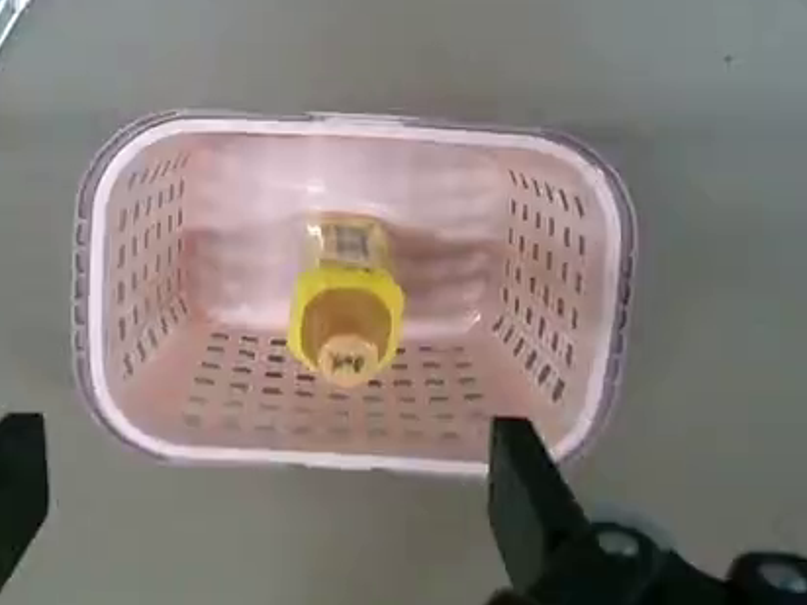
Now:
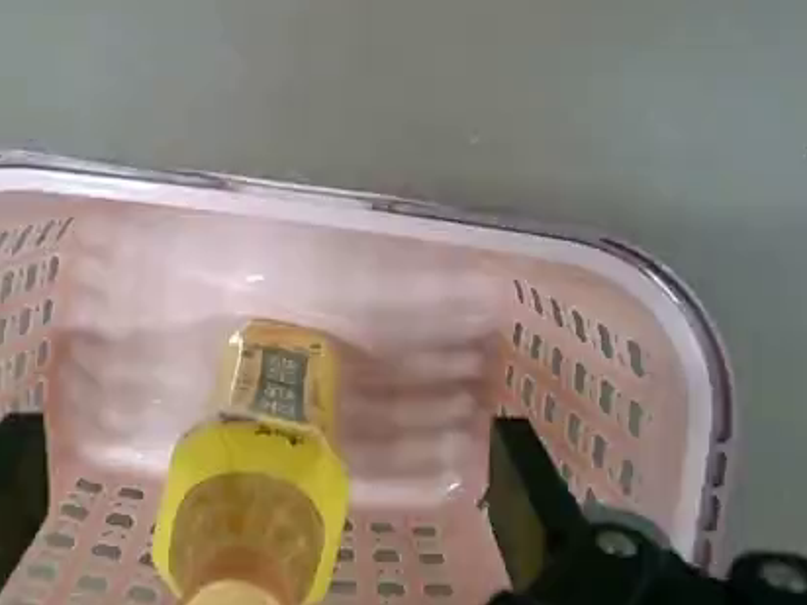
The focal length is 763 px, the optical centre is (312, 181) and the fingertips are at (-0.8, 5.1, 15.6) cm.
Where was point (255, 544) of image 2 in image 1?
[352, 320]
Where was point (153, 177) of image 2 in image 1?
[262, 117]
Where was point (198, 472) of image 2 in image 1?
[312, 291]
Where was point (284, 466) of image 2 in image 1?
[362, 282]
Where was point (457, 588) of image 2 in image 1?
[482, 379]
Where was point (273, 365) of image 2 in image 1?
[344, 234]
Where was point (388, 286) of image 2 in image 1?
[419, 179]
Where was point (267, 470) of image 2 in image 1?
[352, 285]
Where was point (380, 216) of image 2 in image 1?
[409, 129]
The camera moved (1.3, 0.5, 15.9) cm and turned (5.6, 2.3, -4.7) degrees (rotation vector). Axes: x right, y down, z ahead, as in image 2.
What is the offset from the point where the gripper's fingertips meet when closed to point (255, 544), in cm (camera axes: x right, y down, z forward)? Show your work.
In image 1: (352, 320)
Lens distortion: small
Without the rotation = (352, 320) rotated by (-5.6, -2.3, 4.7) degrees = (307, 400)
Disparity in y = 400 - 544 = -144 px
Pixels from centre = 400 - 181 = 219 px
Depth = (focal length · move down - pixels from centre · move ahead) / disparity = (763 · 0.5 - 219 · 15.9) / (-144) = (381.5 - 3482.1) / (-144) = -3100.6 / (-144) = 21.5 cm
Right of the camera = (x - centre x) · depth / focal length = (255 - 312) · 21.5 / 763 = -1.6 cm
Down from the camera = (y - centre y) · depth / focal length = (544 - 181) · 21.5 / 763 = 10.2 cm
From the fingertips = (right, down, depth) - fingertips = (-1.6, 10.2, 21.5) - (-0.8, 5.1, 15.6) = (-0.8, 5.1, 5.9) cm
Between the fingers? no
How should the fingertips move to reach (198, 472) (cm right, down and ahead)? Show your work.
In image 1: (312, 291)
Lens distortion: small
Without the rotation = (312, 291) rotated by (-5.6, -2.3, 4.7) degrees = (269, 367)
Disparity in y = 367 - 472 = -105 px
Pixels from centre = 367 - 181 = 186 px
Depth = (focal length · move down - pixels from centre · move ahead) / disparity = (763 · 0.5 - 186 · 15.9) / (-105) = (381.5 - 2957.4) / (-105) = -2575.9 / (-105) = 24.5 cm
Right of the camera = (x - centre x) · depth / focal length = (198 - 312) · 24.5 / 763 = -3.7 cm
Down from the camera = (y - centre y) · depth / focal length = (472 - 181) · 24.5 / 763 = 9.3 cm
From the fingertips = (right, down, depth) - fingertips = (-3.7, 9.3, 24.5) - (-0.8, 5.1, 15.6) = (-2.9, 4.2, 8.9) cm
Between the fingers? no
